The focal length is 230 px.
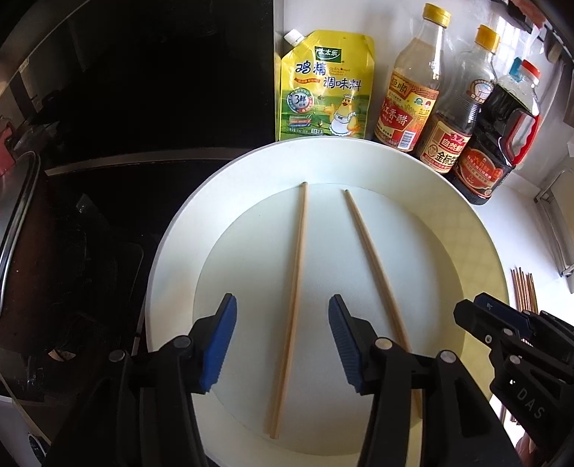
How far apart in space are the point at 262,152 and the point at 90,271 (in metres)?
0.20

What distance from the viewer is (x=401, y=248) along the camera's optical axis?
210mm

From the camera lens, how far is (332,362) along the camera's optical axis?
6.16 inches

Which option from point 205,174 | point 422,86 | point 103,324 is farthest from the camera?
point 205,174

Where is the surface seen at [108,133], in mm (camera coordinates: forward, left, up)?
(265, 292, 169)

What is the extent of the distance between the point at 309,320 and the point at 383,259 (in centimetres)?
9.2

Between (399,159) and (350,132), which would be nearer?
(399,159)

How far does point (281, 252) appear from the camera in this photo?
0.20 meters

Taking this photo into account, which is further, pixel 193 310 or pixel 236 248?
pixel 236 248

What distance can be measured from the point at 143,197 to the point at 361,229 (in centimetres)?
27.4

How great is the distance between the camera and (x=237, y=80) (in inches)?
8.35

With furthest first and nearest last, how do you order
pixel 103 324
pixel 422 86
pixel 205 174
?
1. pixel 205 174
2. pixel 422 86
3. pixel 103 324

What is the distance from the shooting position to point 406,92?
0.674 feet

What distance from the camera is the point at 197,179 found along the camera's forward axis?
0.28 meters

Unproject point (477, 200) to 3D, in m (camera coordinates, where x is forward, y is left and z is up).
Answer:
(0.271, -0.308, 0.057)

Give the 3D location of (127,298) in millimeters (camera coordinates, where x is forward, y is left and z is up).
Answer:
(190, 166, -66)

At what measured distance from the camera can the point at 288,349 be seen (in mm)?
159

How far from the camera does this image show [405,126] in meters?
0.24

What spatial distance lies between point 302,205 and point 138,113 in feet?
0.87

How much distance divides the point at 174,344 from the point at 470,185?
15.61 inches

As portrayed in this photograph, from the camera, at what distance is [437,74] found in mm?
178

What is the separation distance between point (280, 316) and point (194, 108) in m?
0.26

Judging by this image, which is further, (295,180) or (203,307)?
(295,180)
